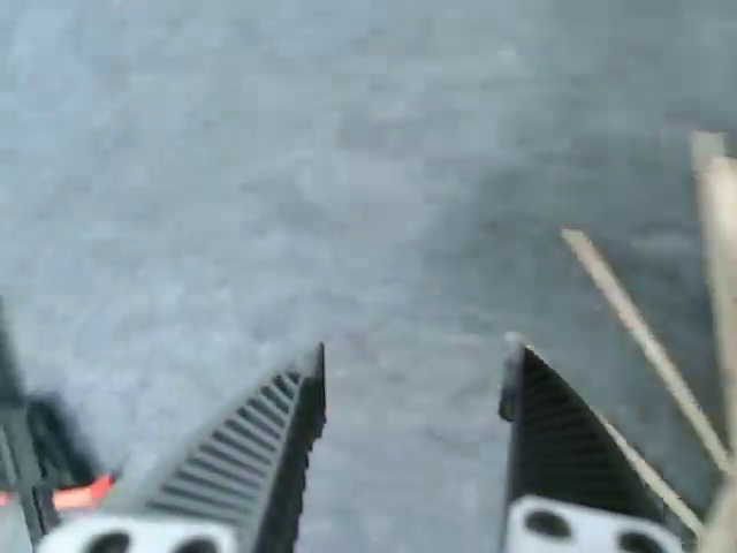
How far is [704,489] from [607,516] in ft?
0.637

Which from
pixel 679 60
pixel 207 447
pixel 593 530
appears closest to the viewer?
pixel 593 530

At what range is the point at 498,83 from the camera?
222mm

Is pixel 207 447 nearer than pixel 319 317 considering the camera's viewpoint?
Yes

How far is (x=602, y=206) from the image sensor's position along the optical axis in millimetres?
222

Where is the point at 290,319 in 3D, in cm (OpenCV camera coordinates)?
(-3.4, 1.8, 23.2)

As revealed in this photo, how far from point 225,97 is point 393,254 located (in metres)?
0.101

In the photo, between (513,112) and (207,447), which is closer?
(207,447)

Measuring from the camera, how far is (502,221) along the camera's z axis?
0.224 m

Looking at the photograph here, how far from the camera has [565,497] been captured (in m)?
0.080

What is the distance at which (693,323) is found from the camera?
0.221 meters

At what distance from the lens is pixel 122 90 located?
23.3 cm

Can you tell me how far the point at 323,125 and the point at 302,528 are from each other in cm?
18.0

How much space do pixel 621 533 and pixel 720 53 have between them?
225mm

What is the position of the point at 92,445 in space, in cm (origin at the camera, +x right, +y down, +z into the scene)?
(-12.6, 7.6, 24.0)

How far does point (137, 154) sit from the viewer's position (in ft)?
0.765

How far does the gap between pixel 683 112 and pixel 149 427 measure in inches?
10.63

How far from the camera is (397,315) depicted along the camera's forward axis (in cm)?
22.9

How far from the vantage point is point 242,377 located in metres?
0.234

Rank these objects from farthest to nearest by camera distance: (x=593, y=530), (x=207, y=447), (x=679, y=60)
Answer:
(x=679, y=60) → (x=207, y=447) → (x=593, y=530)

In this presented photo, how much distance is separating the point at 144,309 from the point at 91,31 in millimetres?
126

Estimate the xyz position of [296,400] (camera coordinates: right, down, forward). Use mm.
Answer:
(-14, 24, 105)

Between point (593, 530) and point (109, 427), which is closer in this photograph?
point (593, 530)
